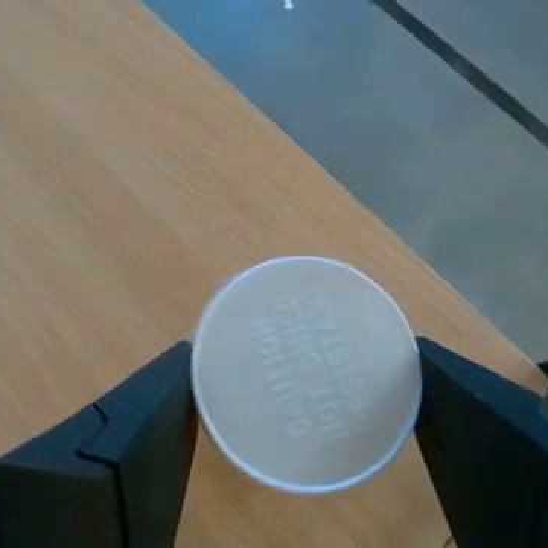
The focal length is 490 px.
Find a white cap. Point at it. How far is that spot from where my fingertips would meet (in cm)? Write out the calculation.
Where the fingertips would meet: at (309, 359), depth ≈ 10.9 cm
White cap: at (306, 358), depth ≈ 9.5 cm
Ahead = object depth - fingertip depth = 9.5 - 10.9 = -1.4 cm
Right of the fingertips ≈ -0.2 cm
Down from the fingertips ≈ -0.2 cm
Distance = √(ahead² + right² + down²) = √((-1.4)² + (-0.2)² + (-0.2)²) = 1.4 cm
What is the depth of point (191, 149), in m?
0.181
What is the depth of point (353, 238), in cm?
17.9
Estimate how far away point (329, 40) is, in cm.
142.9
